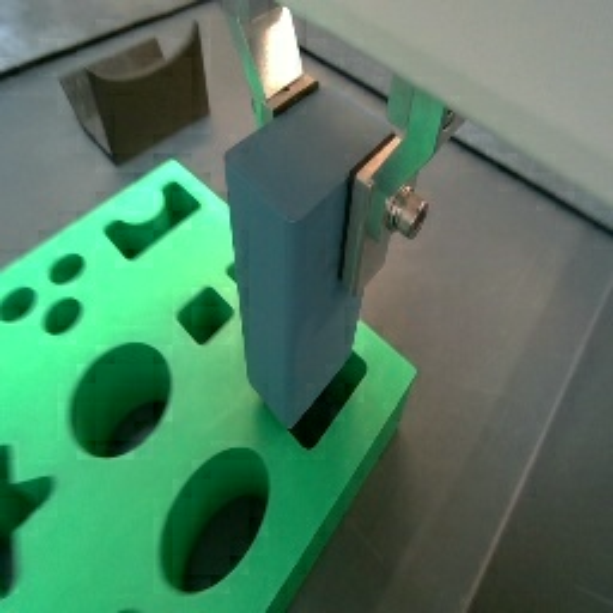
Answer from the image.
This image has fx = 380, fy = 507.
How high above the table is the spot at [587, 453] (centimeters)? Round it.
Roughly 3 cm.
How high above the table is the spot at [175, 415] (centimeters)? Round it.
Roughly 5 cm.
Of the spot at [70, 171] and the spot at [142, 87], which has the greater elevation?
The spot at [142, 87].
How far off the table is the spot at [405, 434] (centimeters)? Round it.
Roughly 0 cm.
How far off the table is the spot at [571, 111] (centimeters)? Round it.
Roughly 20 cm.
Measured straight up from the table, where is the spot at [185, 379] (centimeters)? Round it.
Roughly 5 cm.
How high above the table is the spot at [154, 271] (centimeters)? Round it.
Roughly 5 cm.
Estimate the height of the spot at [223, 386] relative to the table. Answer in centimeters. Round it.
Roughly 5 cm.
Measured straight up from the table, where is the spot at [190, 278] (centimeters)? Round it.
Roughly 5 cm.
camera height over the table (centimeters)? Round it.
Roughly 22 cm.
